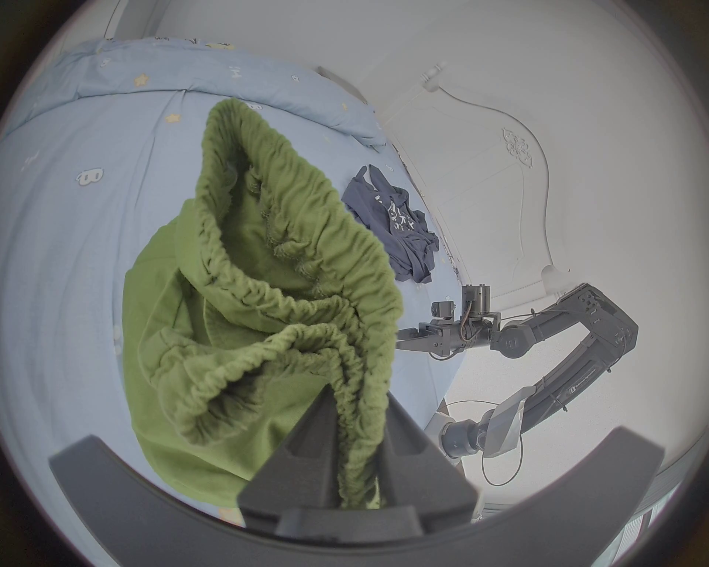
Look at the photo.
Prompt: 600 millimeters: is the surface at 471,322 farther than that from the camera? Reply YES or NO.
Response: NO

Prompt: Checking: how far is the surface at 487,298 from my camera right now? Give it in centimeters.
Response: About 30.1 centimeters.

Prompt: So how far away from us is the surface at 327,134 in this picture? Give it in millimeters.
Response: The depth is 538 millimeters.

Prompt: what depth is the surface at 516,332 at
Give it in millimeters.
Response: 249 millimeters or so.

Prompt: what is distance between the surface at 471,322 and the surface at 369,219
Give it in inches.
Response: Roughly 12.1 inches.

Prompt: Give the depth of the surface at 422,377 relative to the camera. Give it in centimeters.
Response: Somewhere near 43.0 centimeters.

